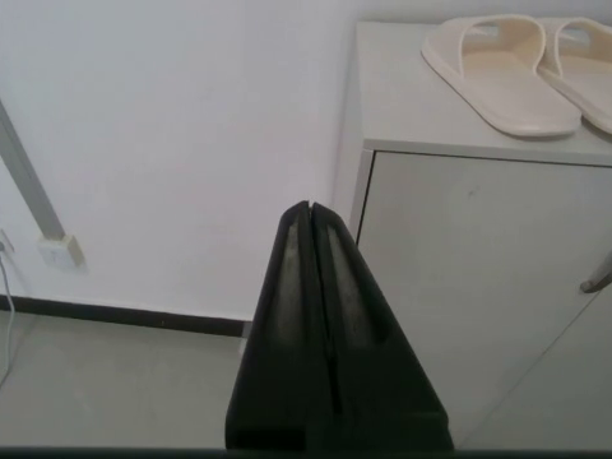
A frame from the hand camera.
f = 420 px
**Question:** Camera-wise, the cream slippers located at 545,70 or the spot at 23,284, which is closer?
**Answer:** cream slippers located at 545,70

**Question:** From where the camera sits, does the spot at 380,101 lie nearer than the spot at 320,143? Answer yes or no.
**Answer:** yes

**Question:** Does the spot at 175,188 or the spot at 393,58 sit farther from the camera?
**Answer:** spot at 175,188

**Question:** Depth-wise, the spot at 508,436 or the spot at 367,171: which comes first?
**Answer:** spot at 367,171

**Question:** How much is the distance from the cream slippers located at 545,70 to the spot at 508,436, in cm? A rough figure will do. Digits only.
**Answer:** 52

**Question:** What's the 3D distance the spot at 175,188 to the spot at 23,284, in cm? A rough figure will do. Digits only.
**Answer:** 47

**Question:** How far do you reckon the spot at 367,171 is from the spot at 380,101, in cm? A rough figure will do. Digits only.
**Answer:** 5

**Question:** Tell me the distance between the spot at 320,143 and the spot at 393,58. I need it in cm. A rough figure will do. Digits only.
**Answer:** 21

